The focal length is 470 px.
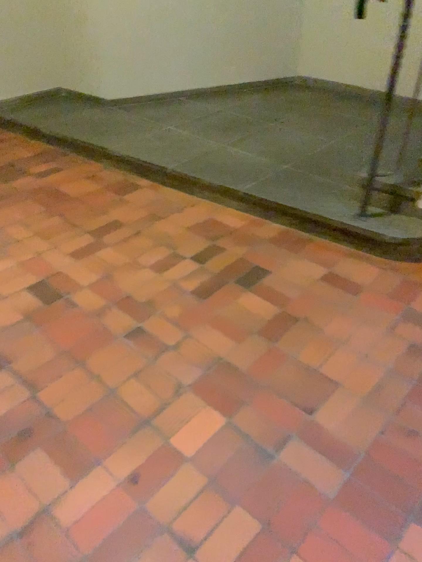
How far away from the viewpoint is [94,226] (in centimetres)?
272

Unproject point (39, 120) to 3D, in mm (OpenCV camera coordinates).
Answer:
(-1394, -1262, 3805)

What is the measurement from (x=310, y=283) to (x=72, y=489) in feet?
4.52

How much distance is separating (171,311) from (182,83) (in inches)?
109

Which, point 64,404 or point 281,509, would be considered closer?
point 281,509

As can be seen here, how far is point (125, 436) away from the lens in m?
1.58

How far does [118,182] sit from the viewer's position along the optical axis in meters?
3.17

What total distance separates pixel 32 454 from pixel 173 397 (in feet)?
1.66

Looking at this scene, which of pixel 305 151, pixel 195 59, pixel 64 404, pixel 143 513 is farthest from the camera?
pixel 195 59

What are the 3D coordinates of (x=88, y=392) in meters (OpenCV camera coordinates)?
(-0.45, 0.44, 1.73)

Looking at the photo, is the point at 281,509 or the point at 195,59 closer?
the point at 281,509

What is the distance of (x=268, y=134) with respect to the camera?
3.50m

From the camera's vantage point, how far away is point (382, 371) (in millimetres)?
1822

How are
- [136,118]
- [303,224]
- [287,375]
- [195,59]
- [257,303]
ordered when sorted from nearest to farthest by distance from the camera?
1. [287,375]
2. [257,303]
3. [303,224]
4. [136,118]
5. [195,59]

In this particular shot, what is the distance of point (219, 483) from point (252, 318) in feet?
2.56

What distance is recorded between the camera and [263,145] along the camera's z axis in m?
3.31

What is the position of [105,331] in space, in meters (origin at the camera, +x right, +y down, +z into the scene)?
(-0.45, 0.24, 2.00)

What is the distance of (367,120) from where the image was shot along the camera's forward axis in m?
3.76

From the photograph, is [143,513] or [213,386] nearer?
[143,513]

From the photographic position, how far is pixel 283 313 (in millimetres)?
2084

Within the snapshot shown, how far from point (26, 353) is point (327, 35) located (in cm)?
381

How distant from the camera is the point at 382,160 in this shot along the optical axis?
9.25 ft

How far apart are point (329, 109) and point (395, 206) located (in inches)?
71.8
